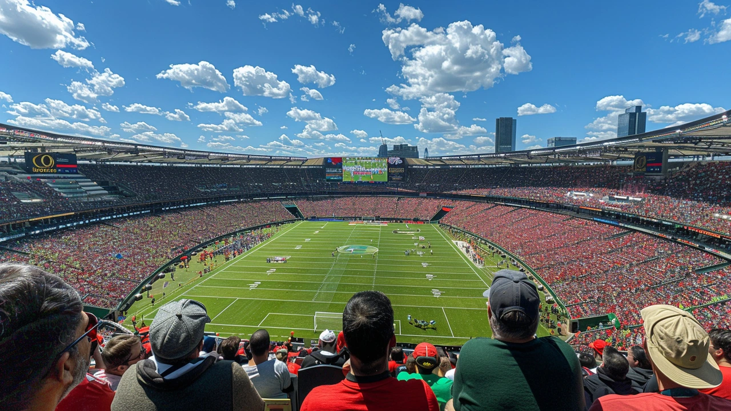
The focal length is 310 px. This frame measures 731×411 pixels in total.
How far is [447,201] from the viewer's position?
65312mm

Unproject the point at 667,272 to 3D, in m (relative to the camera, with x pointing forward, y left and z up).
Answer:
(22.75, -22.15, -4.88)

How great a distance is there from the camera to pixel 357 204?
6875 centimetres

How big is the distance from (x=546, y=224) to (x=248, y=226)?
4400 centimetres

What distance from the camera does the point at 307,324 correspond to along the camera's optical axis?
70.8 feet

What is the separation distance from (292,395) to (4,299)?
3133mm

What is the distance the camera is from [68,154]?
3675cm

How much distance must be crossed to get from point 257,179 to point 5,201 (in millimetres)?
43436

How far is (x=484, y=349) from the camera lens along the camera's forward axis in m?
2.10

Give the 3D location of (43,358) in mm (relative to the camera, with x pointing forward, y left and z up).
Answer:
(1415, 1469, -697)

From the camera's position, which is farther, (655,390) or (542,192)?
(542,192)

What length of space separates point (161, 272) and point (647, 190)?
174 ft

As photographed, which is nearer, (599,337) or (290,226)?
(599,337)

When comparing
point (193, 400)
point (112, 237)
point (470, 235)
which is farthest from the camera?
point (470, 235)

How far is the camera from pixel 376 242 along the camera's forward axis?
44.1 meters

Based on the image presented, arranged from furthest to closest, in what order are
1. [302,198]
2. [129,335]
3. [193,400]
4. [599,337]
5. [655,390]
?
[302,198] > [599,337] > [129,335] > [655,390] > [193,400]

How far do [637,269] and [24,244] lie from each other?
51.9 m

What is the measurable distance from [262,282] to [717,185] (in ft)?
147

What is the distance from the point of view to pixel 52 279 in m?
1.56

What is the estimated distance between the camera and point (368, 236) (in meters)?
48.7

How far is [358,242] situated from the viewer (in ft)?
146

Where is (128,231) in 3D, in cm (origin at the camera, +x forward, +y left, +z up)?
(3694, 2821, -310)

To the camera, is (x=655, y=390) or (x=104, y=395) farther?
(x=655, y=390)
